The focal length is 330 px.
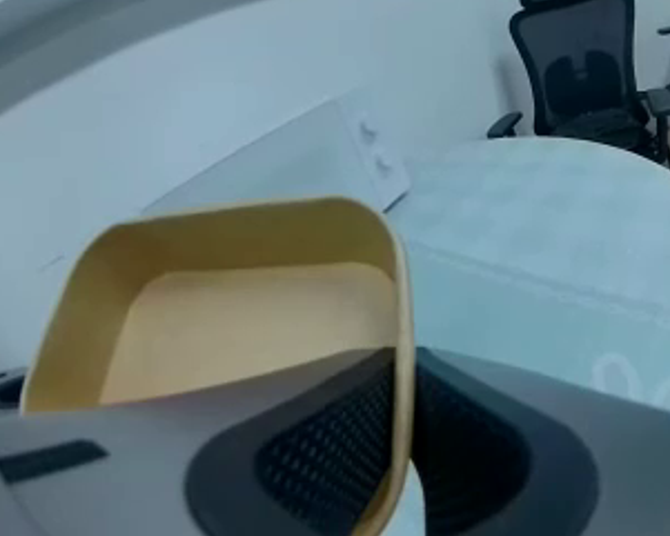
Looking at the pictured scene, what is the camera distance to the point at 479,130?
126.3 cm

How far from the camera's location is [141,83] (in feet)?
2.303

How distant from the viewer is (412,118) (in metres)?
1.088

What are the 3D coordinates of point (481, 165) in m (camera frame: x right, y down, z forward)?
(0.311, -0.213, 0.644)

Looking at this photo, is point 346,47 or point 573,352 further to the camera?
point 346,47

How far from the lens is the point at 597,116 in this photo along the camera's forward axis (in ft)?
3.114

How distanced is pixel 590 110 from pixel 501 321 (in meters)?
1.232

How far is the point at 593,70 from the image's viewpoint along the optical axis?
88.9 cm

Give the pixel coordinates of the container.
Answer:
[234, 319]

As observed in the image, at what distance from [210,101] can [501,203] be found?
739 millimetres

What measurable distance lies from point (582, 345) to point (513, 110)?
1.507 meters

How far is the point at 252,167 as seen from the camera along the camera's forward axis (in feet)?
1.629

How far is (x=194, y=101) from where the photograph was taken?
772 mm

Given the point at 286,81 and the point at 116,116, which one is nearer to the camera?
the point at 116,116

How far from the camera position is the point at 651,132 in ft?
2.691

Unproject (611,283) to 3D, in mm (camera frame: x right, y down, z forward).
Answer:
(292, 31, 290)

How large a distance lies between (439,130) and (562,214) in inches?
34.67

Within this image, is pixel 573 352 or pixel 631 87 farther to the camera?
pixel 631 87
